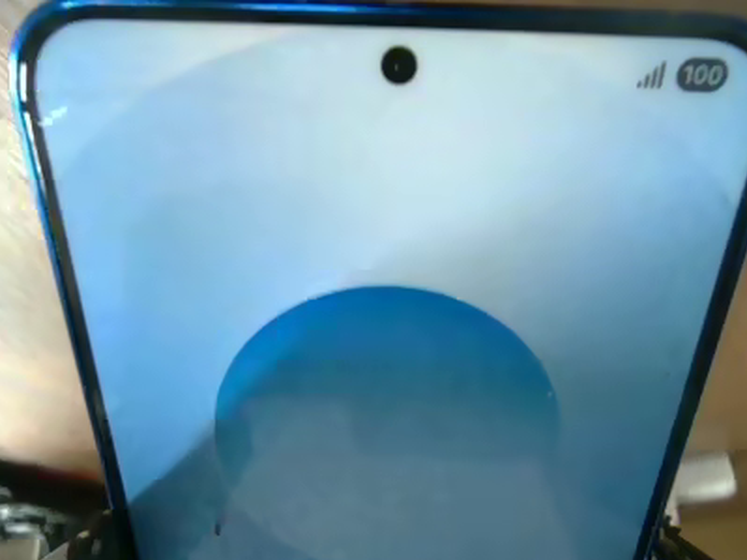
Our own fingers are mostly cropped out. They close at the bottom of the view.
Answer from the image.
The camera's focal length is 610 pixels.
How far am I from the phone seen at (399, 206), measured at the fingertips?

0.056 m

